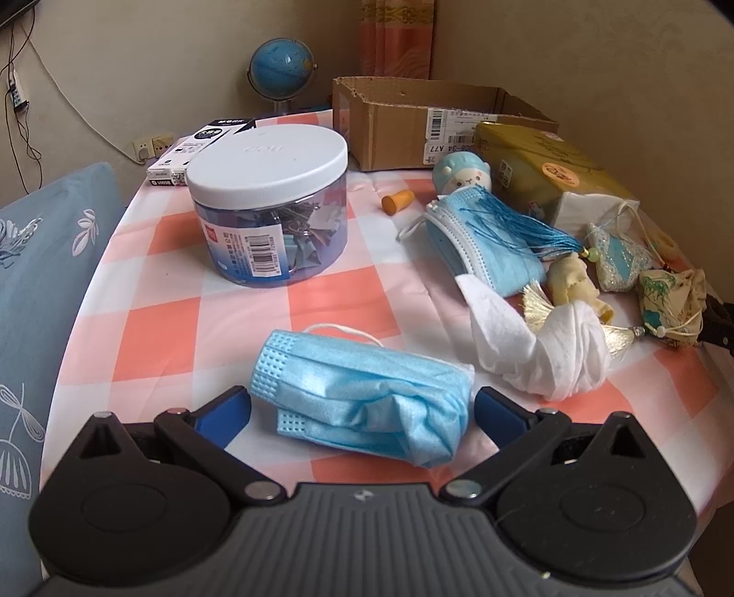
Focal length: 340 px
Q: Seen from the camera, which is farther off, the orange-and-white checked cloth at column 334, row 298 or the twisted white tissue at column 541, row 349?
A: My answer is the orange-and-white checked cloth.
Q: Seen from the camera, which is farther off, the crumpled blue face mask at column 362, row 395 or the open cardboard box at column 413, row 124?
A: My answer is the open cardboard box.
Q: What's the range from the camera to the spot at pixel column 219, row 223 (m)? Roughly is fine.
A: Approximately 0.17m.
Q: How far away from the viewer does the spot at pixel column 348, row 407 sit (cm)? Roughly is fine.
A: Depth: 13cm.
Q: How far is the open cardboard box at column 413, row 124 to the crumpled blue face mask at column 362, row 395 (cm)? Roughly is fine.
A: Close to 25cm.
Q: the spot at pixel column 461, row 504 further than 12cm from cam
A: no
